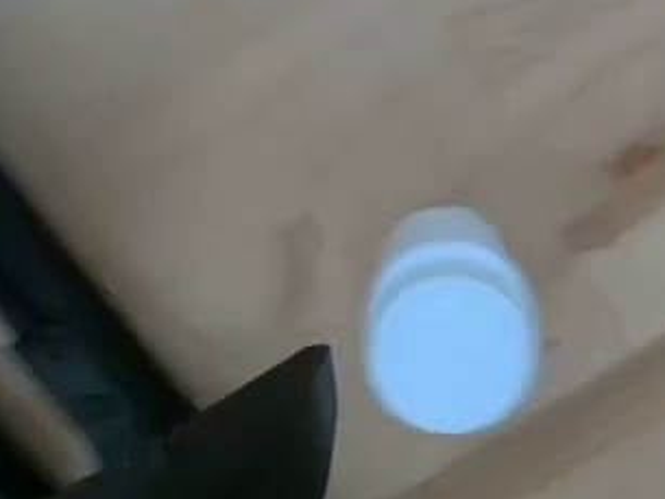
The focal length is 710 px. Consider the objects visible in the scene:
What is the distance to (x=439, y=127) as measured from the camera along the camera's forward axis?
0.201 m

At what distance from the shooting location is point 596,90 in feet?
0.630

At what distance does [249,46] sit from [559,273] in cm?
11.1

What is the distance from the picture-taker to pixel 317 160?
0.207 metres

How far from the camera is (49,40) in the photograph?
208mm

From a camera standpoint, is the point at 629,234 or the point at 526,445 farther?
the point at 526,445

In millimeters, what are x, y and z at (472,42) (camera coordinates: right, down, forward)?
(39, -58, 194)

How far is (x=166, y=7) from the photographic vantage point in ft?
0.663

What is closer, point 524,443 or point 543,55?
point 543,55

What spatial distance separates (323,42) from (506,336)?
10.2 centimetres

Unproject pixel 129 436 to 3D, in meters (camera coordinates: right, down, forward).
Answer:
(-0.056, 0.053, 0.212)

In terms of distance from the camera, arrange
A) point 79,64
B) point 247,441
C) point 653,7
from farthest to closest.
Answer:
1. point 79,64
2. point 653,7
3. point 247,441

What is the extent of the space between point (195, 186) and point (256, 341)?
0.050 metres

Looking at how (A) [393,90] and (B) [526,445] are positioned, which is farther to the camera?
(B) [526,445]

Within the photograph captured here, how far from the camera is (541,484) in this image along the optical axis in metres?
0.225

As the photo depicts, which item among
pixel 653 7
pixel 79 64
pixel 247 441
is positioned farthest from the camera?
pixel 79 64

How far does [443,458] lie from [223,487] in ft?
0.553

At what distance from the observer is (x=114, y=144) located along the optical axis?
21.4 cm

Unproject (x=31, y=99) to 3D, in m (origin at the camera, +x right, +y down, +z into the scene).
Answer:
(-0.082, -0.042, 0.213)

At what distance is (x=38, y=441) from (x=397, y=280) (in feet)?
0.477

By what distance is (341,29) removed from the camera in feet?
0.648

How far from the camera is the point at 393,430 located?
0.740ft

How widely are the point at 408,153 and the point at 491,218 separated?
31 millimetres
